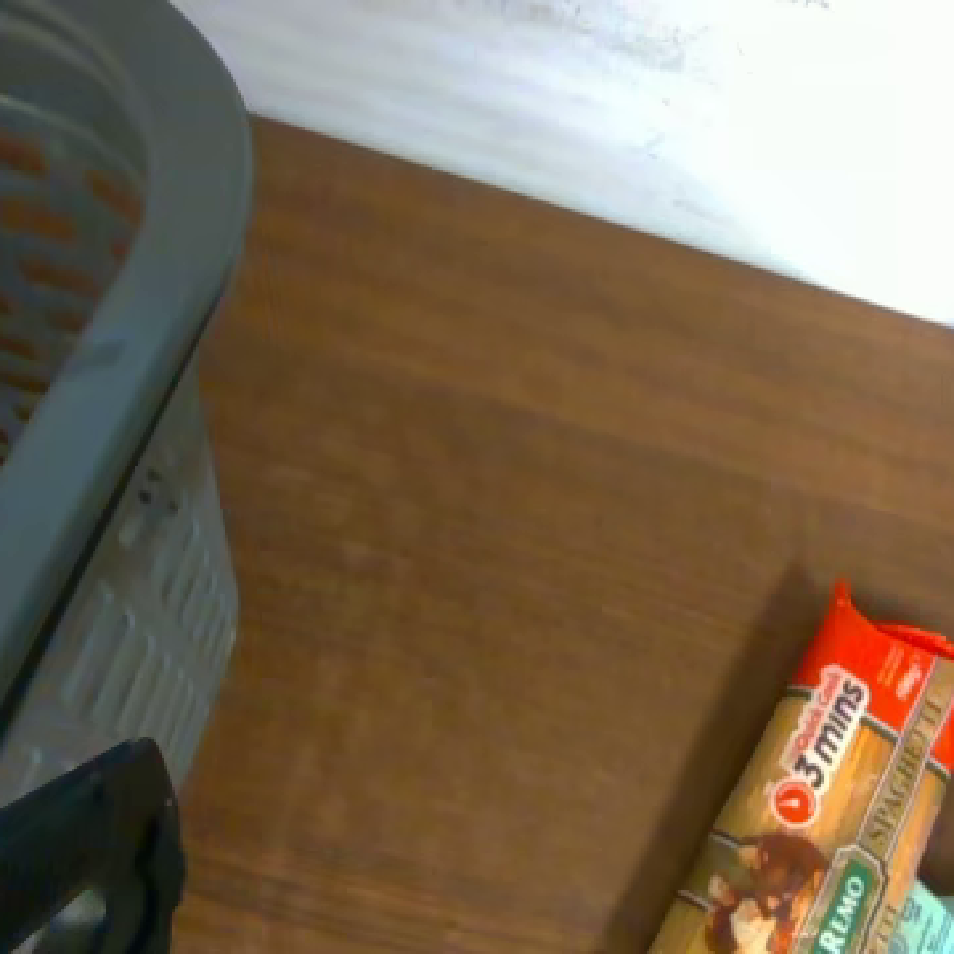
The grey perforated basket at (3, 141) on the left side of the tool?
Yes
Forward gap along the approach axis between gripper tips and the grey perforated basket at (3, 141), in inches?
About 6.5 inches
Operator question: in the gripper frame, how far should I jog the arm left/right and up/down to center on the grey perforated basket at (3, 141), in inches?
Left 6.1 inches, then up 2.1 inches
